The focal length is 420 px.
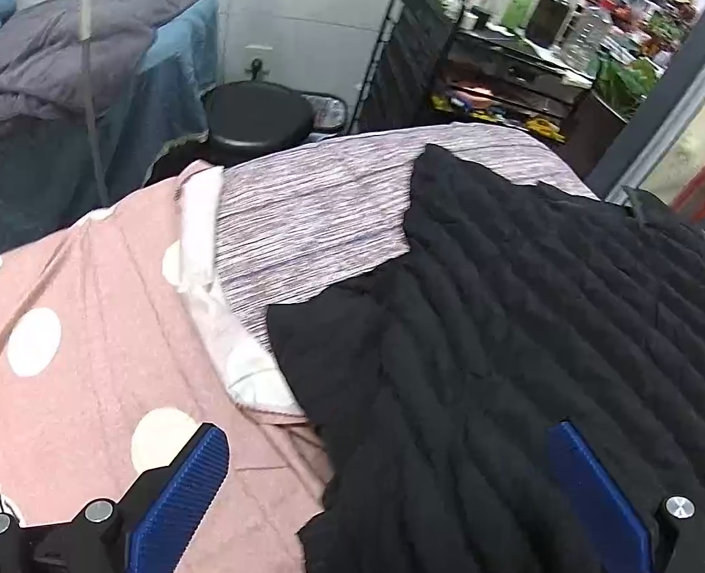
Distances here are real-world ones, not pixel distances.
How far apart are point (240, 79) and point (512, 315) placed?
1317mm

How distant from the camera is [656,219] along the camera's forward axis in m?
0.258

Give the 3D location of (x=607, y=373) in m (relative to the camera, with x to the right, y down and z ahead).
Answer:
(0.124, 0.042, 0.173)

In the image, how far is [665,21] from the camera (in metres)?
2.319

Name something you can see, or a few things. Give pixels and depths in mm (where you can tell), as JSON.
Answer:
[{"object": "mauve striped blanket", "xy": [311, 214], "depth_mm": 458}, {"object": "pink polka-dot cover", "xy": [19, 363]}, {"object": "black stool", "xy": [257, 119], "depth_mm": 957}, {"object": "black quilted jacket", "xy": [528, 363], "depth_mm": 185}]

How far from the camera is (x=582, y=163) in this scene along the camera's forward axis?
1846 millimetres

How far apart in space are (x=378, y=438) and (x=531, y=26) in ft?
2.946

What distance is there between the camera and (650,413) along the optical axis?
0.515 feet

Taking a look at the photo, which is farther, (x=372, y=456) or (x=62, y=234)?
(x=62, y=234)

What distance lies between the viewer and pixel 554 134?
30.42 inches

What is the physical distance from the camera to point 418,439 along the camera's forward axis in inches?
5.77

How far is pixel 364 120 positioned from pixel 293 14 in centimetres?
40.8

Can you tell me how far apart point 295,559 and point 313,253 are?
0.953 feet

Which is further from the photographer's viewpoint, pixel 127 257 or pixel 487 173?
pixel 127 257

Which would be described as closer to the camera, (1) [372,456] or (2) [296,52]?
(1) [372,456]

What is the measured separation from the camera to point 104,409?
31.4cm

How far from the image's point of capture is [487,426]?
0.506ft

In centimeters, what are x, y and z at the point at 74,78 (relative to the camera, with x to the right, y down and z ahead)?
(-47.3, -34.8, 51.5)
